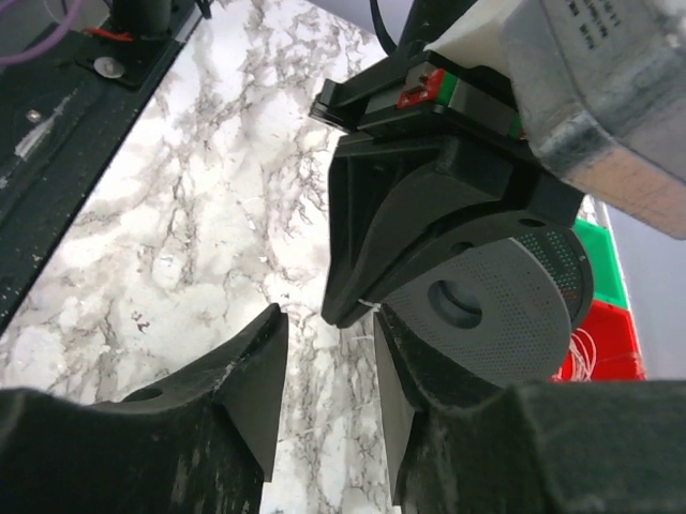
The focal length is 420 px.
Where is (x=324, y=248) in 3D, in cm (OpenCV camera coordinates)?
(-2.5, -1.3, 47.9)

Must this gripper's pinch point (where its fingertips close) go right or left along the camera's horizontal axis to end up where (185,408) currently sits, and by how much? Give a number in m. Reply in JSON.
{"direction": "left", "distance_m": 0.018}

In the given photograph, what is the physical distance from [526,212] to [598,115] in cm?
6.1

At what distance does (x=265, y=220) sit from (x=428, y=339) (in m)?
0.218

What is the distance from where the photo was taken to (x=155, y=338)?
0.369 meters

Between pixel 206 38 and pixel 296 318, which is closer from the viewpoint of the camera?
pixel 296 318

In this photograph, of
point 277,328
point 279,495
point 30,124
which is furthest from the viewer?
point 30,124

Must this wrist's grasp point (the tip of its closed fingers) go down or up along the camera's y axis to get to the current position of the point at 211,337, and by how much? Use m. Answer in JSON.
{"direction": "down", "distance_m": 0.052}

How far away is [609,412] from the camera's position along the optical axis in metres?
0.032

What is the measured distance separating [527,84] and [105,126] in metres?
0.482

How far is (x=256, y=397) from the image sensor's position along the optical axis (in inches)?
3.91

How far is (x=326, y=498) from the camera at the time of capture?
36.4 centimetres

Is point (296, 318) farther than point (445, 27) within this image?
Yes

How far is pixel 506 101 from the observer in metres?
0.106

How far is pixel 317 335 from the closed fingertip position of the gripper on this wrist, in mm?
287

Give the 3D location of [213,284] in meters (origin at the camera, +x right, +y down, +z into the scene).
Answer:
(-0.130, 0.024, 0.411)

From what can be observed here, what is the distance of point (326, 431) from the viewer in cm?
39.0

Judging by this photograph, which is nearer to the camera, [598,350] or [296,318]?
[296,318]

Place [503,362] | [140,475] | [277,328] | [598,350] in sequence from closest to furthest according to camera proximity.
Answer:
1. [140,475]
2. [277,328]
3. [503,362]
4. [598,350]

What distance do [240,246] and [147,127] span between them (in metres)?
0.172

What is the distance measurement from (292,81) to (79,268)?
1.211ft

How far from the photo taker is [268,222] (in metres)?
0.467

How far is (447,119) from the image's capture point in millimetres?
103

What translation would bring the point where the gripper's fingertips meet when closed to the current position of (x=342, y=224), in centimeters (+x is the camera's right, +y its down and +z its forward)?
(0.4, -3.6, 4.9)

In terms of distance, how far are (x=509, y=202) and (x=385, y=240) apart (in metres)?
0.047

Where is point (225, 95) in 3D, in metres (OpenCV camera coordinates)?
(-0.152, -0.206, 0.525)

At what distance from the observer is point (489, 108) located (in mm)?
105
